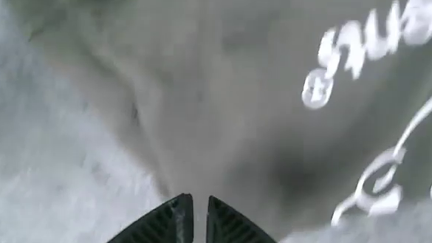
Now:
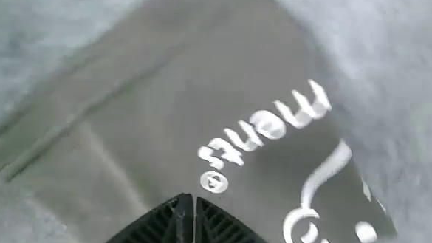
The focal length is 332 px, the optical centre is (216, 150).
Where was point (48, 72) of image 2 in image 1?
out of view
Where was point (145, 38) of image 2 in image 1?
out of view
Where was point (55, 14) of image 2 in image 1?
out of view
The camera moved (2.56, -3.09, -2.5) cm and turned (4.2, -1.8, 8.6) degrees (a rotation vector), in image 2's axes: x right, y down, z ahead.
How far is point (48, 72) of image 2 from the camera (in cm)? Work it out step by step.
Same point in image 1: out of view, so can't triangulate
Estimated depth: about 17.4 cm
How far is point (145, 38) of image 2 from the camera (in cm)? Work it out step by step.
Same point in image 1: out of view, so can't triangulate
Estimated depth: about 16.9 cm
